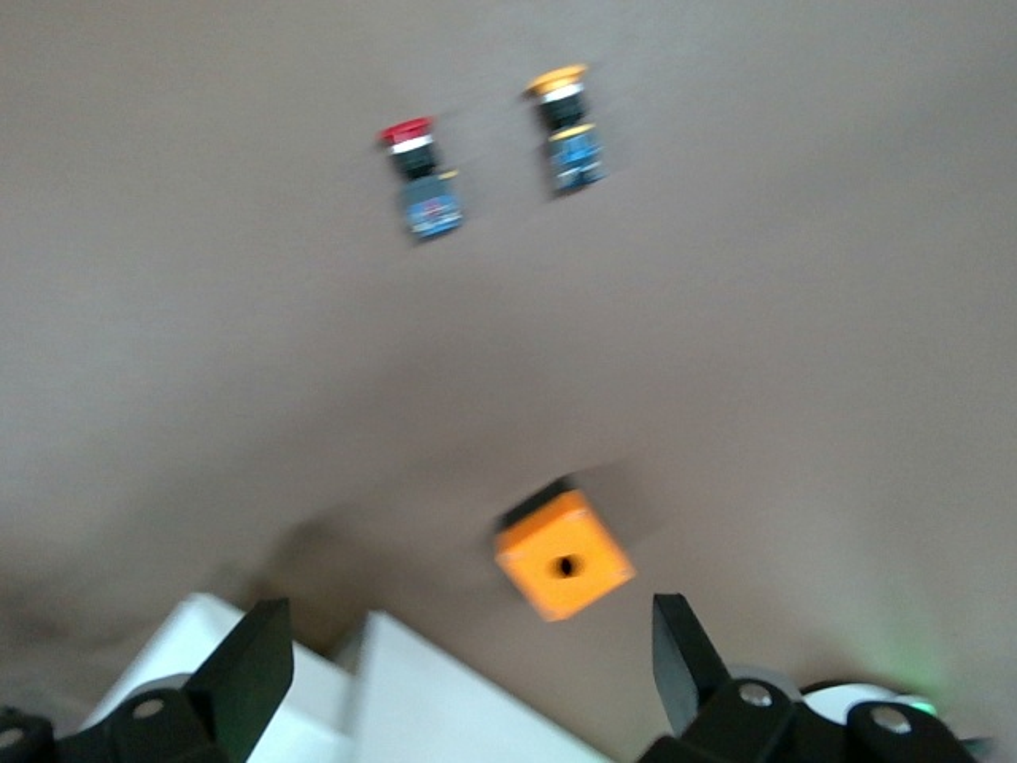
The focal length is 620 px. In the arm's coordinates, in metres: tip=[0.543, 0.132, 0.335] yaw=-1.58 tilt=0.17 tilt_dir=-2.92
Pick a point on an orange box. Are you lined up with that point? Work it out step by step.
Orange box: at (564, 552)
Where the gripper would land: (477, 341)
Offset right in the picture ~ 0.065 m
Offset up in the picture ~ -0.157 m
Picture right, in the arm's axes = (cos(yaw), sin(yaw)) = (cos(-1.58), sin(-1.58)) = (-0.009, -1.000)
Picture up, in the arm's axes = (-sin(yaw), cos(yaw)) = (1.000, -0.009)
Move = offset right * picture right + offset up * picture up = 0.065 * (-0.009, -1.000) + (-0.157) * (1.000, -0.009) = (-0.158, -0.064) m
New position = tip + move = (0.543, 0.132) + (-0.158, -0.064) = (0.385, 0.068) m
Length of the move = sqrt((-0.158)**2 + (-0.064)**2) = 0.170 m
Lined up (within 0.02 m)? 0.170 >= 0.02, so no
